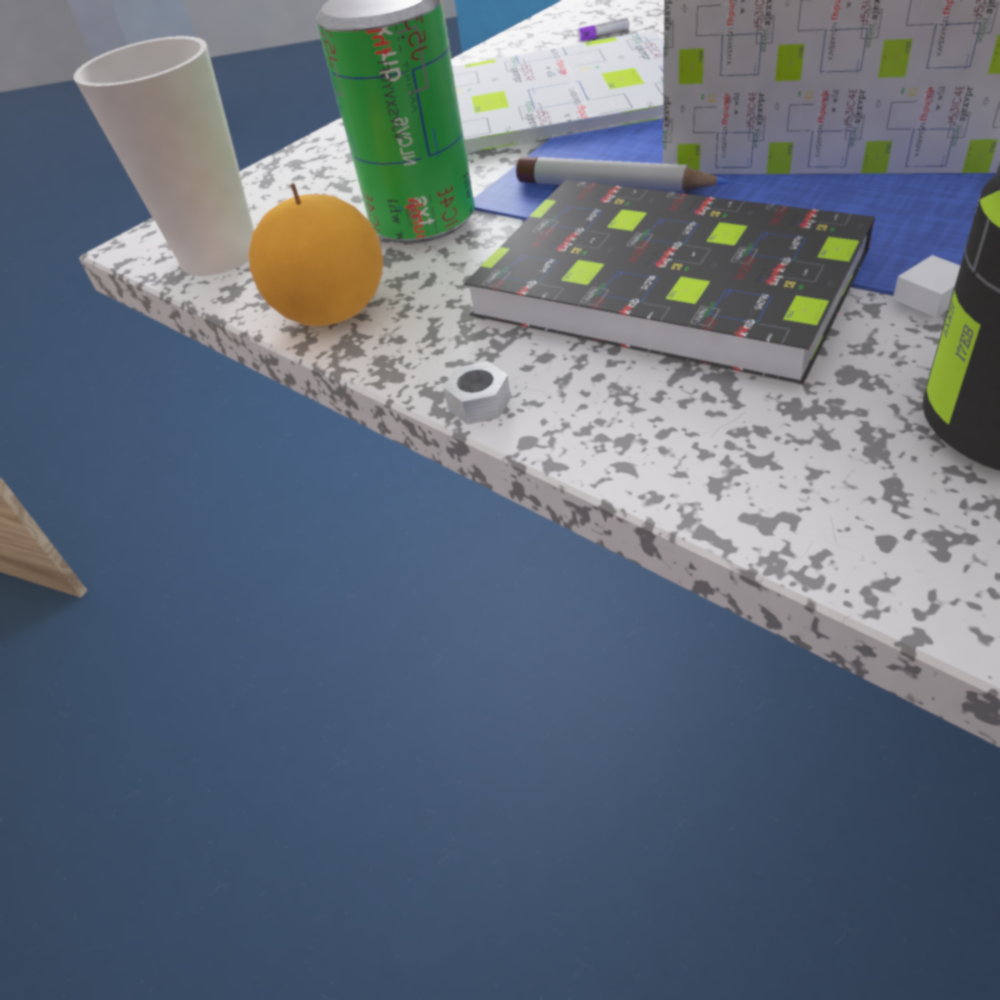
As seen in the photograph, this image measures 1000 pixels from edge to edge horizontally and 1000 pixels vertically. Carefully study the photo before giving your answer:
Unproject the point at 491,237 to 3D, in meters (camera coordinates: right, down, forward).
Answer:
(-0.005, -0.155, 0.498)

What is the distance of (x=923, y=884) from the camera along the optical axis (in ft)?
2.717

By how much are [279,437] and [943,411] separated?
1268 millimetres

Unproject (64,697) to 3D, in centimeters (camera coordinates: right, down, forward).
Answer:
(-58.3, 26.5, 112.8)

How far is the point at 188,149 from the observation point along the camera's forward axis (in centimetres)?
45.5

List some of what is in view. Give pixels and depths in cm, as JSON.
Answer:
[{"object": "nut", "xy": [478, 402], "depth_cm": 37.1}, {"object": "cup", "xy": [174, 147], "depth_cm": 45.1}]

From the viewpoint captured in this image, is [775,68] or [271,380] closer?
[775,68]

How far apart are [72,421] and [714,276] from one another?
4.870 ft

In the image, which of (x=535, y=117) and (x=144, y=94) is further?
(x=535, y=117)

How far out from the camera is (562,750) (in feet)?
3.211

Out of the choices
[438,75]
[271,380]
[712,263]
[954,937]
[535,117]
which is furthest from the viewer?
[271,380]

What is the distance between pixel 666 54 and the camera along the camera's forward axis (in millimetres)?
469

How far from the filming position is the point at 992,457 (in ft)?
1.017

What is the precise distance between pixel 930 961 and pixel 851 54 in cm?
77.4

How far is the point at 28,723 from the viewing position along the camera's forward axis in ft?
3.628

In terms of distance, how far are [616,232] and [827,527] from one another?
0.676 feet

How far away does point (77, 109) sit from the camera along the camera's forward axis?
2.869 m

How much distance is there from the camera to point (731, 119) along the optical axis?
0.484 meters
